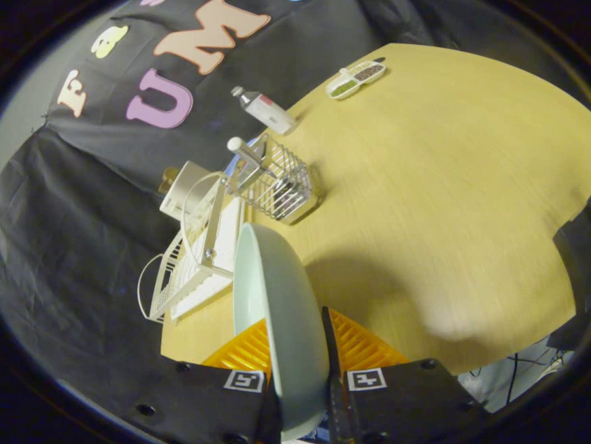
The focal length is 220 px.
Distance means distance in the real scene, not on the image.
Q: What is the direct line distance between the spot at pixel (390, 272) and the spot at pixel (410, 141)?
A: It's about 17.3 cm.
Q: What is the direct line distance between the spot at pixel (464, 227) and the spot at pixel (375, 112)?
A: It's about 25.6 cm.
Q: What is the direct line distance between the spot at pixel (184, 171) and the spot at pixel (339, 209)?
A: It's about 56.6 cm.
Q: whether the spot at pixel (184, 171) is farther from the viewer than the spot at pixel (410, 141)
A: Yes
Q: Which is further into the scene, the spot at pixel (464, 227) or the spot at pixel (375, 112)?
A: It's the spot at pixel (375, 112).
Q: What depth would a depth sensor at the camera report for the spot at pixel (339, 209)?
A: It's about 24.6 cm away.
